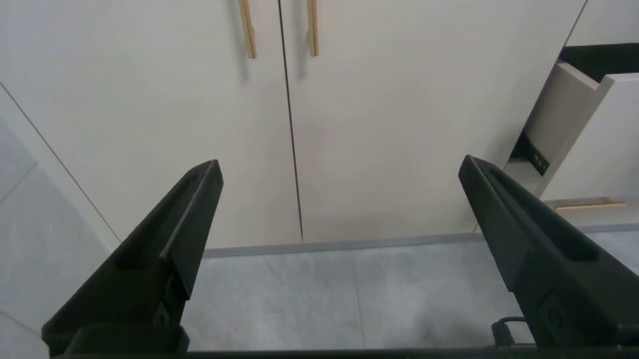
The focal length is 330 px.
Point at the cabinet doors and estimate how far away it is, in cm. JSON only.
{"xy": [200, 119], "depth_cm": 49.1}
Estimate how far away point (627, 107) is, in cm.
41.8
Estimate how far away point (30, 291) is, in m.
0.51
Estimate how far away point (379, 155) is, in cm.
56.9
